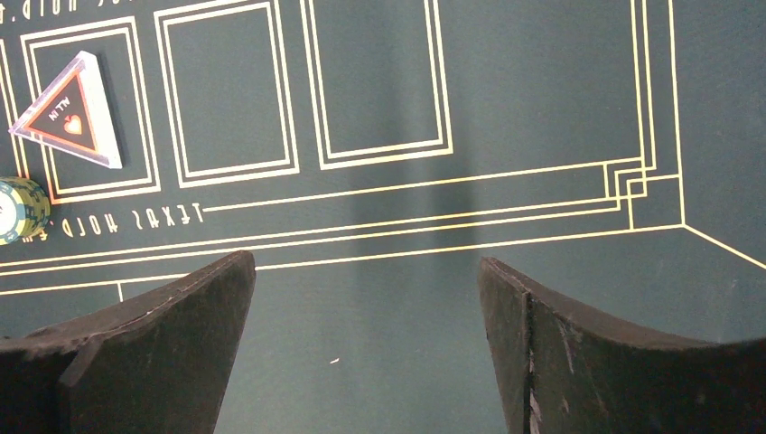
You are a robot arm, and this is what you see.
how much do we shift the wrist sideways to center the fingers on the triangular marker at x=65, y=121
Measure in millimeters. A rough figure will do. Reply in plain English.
Approximately 188 millimeters left.
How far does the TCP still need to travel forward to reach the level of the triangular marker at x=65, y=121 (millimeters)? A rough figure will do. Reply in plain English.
Around 113 millimeters forward.
